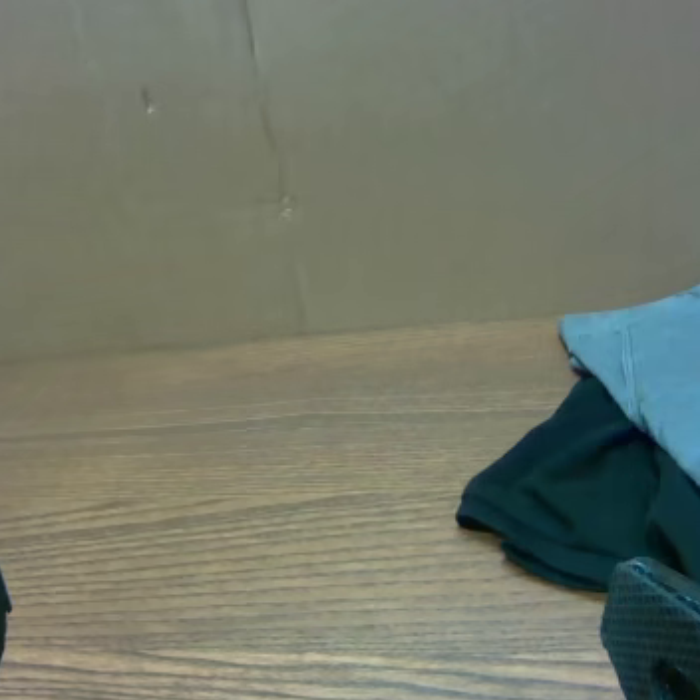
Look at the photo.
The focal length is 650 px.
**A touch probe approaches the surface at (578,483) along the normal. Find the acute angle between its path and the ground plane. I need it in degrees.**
90

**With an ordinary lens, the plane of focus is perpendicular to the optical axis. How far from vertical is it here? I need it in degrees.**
25

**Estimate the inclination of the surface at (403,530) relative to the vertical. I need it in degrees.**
90

